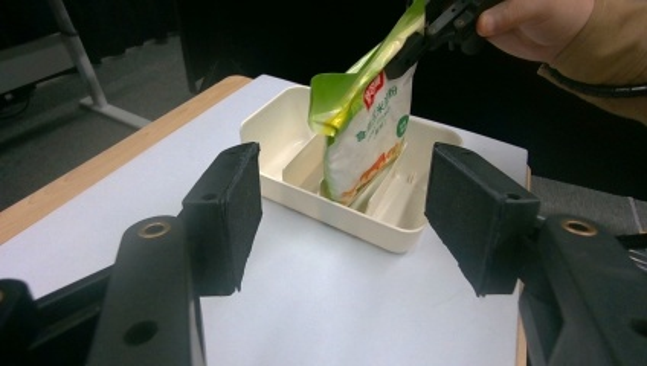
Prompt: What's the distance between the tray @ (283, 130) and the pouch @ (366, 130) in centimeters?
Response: 19 centimetres

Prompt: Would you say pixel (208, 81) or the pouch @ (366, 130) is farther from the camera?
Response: pixel (208, 81)

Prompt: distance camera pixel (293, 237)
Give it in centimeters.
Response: 38 centimetres

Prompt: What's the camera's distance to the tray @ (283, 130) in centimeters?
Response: 46 centimetres

